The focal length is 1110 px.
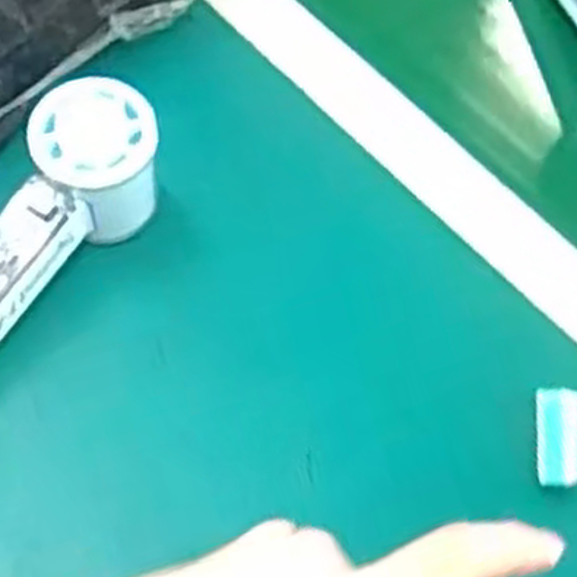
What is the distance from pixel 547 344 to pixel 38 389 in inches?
9.75

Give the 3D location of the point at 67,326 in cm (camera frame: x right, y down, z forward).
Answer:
(-10.6, 1.8, 53.1)

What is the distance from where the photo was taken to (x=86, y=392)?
528mm

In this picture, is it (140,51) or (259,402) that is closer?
(259,402)

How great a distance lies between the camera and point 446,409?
54.7 cm

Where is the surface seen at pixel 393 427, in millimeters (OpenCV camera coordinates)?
(52, 69, 547)

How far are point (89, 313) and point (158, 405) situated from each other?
0.06m

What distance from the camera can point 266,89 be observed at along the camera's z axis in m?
0.63

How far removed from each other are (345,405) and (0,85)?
23.3 cm

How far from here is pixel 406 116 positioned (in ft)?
2.06

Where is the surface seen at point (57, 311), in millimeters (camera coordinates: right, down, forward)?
(-111, 11, 529)

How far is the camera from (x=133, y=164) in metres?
0.51

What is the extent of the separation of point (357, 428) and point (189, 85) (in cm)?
21.2

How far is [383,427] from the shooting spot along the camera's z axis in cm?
54.8

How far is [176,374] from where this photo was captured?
545 millimetres

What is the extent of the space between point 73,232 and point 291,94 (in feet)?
0.56

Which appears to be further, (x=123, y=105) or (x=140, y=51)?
(x=140, y=51)

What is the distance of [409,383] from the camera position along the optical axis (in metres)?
0.56

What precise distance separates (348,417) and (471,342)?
0.07 meters

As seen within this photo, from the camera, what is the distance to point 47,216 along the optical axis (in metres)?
0.50
